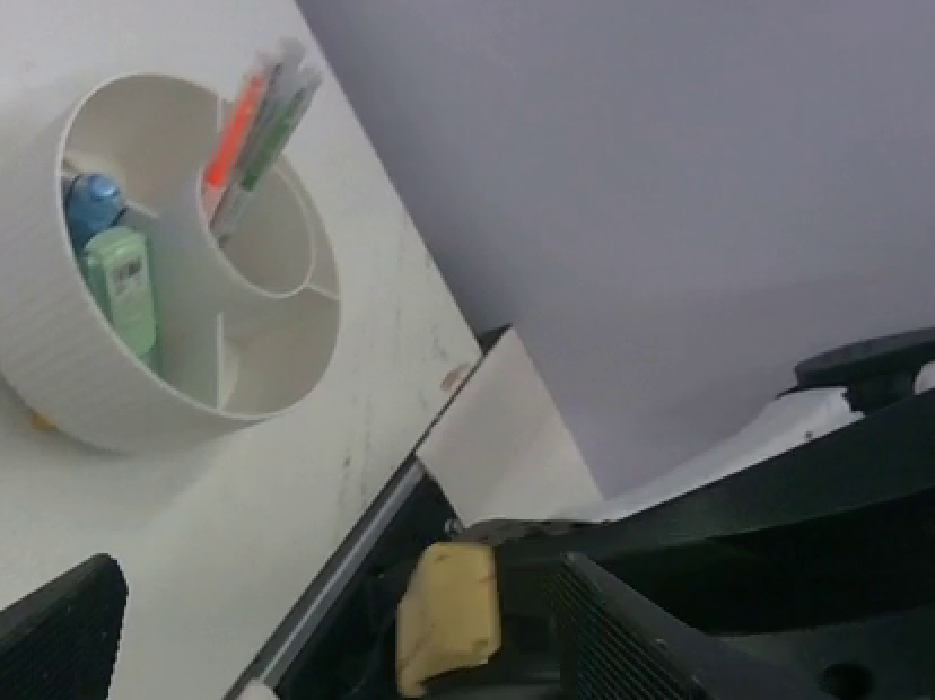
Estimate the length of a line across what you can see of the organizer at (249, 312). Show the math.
Actual size ~ 14.7 cm
Opposite edges: (25, 150), (284, 409)
Size in pixels = sqrt((284 - 25)**2 + (409 - 150)**2) = 366 px
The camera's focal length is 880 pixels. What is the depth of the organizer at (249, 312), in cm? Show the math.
Distance from the camera = focal length * actual size / size in pixels = 880 * 14.7 / 366 = 35.3 cm
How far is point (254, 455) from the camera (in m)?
0.483
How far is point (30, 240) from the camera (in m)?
0.316
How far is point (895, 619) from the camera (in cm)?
16.9
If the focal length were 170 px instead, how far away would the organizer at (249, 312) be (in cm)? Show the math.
Distance from the camera = focal length * actual size / size in pixels = 170 * 14.7 / 366 = 6.8 cm
